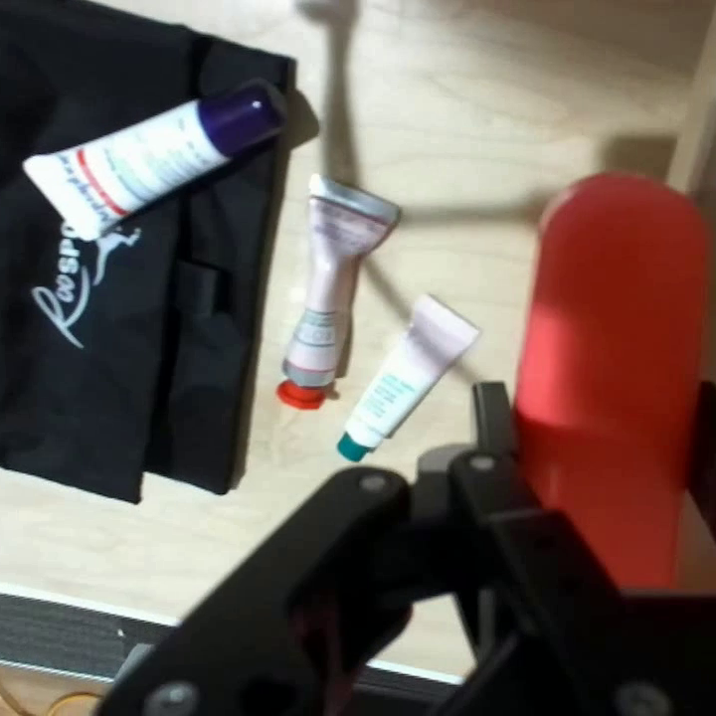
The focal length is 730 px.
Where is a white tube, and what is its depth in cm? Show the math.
Location: (354, 217)
Endpoints: (279, 396), (357, 190)
Apparent span = sqrt((357 - 279)^2 + (396 - 190)^2) = 220 px
Actual span ≈ 7.8 cm
Depth = focal length * actual span / apparent span = 730 * 7.8 / 220 = 25.9 cm
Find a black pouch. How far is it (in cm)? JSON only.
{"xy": [101, 329], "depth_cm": 25.4}
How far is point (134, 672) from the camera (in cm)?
8.1
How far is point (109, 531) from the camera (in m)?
0.312
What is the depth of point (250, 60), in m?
0.224
